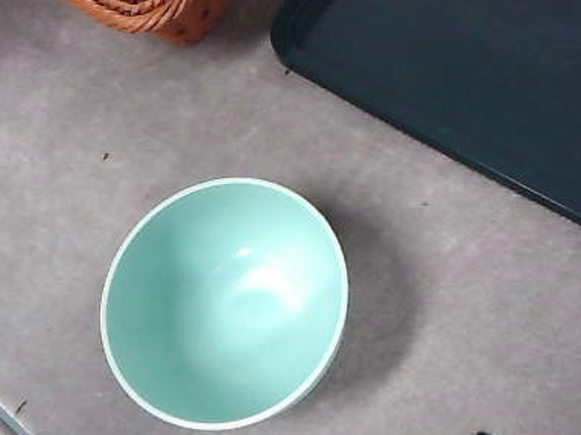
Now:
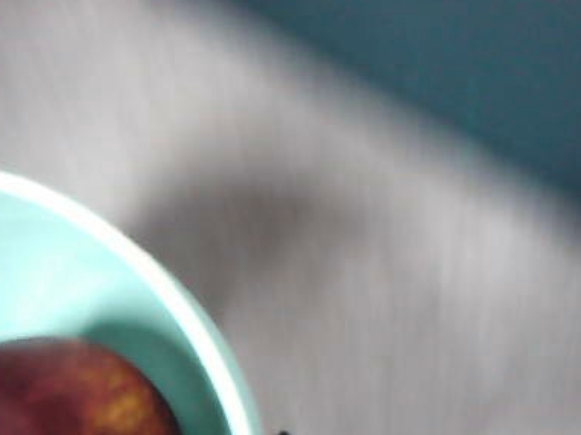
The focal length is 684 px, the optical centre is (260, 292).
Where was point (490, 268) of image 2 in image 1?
[453, 201]
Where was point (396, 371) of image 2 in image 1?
[400, 251]
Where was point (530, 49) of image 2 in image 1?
[480, 96]
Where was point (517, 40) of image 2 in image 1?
[475, 92]
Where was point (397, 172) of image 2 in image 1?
[410, 153]
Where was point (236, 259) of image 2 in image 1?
[321, 194]
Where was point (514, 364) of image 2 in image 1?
[461, 248]
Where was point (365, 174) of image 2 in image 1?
[393, 154]
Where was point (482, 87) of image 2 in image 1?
[456, 113]
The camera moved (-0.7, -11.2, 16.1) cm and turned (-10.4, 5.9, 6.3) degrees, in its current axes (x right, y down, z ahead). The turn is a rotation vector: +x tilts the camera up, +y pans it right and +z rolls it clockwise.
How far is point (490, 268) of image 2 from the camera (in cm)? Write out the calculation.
Same point in image 1: (453, 201)
Lens distortion: small
Corrected for the turn = (453, 201) rotated by (10.4, -5.9, -6.3) degrees = (367, 56)
Shift in y = 56 - 268 = -212 px
Pixels from centre = 56 - 292 = -236 px
Depth = (focal length · move down - pixels from centre · move ahead) / shift = (684 · (-11.2) - (-236) · 16.1) / (-212) = (-7660.8 - (-3799.6)) / (-212) = -3861.2 / (-212) = 18.2 cm
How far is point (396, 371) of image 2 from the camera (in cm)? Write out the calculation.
Same point in image 1: (400, 251)
Lens distortion: small
Corrected for the turn = (400, 251) rotated by (10.4, -5.9, -6.3) degrees = (319, 114)
Shift in y = 114 - 371 = -257 px
Pixels from centre = 114 - 292 = -178 px
Depth = (focal length · move down - pixels from centre · move ahead) / shift = (684 · (-11.2) - (-178) · 16.1) / (-257) = (-7660.8 - (-2865.8)) / (-257) = -4795 / (-257) = 18.7 cm
